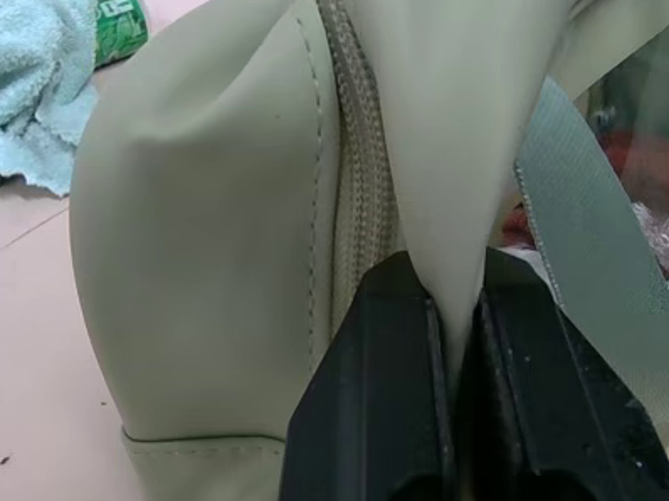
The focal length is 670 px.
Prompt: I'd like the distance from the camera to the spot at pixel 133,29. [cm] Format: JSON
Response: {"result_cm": 47.8}

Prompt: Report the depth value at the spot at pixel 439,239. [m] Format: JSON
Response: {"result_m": 0.080}

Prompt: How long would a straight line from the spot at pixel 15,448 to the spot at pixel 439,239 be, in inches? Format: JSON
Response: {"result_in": 8.0}

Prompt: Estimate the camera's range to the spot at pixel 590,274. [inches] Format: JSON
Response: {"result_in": 4.5}

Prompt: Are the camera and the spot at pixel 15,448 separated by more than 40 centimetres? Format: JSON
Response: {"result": false}

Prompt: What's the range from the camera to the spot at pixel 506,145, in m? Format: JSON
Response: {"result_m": 0.081}

